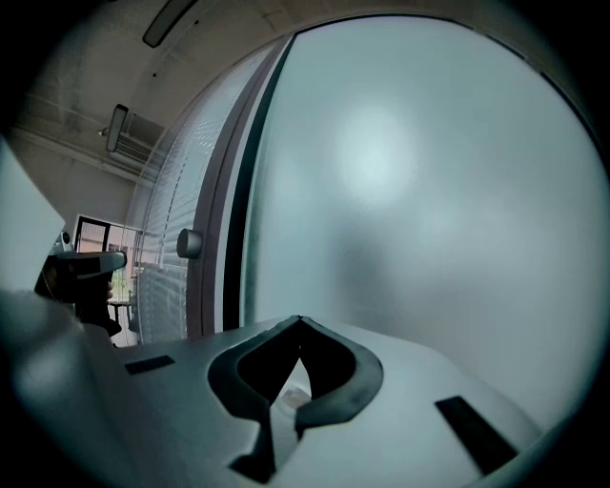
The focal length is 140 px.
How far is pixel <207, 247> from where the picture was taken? Its depth is about 134 mm.
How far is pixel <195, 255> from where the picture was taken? Its depth is about 134 mm.
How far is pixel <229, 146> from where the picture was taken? Its depth is about 155 mm.
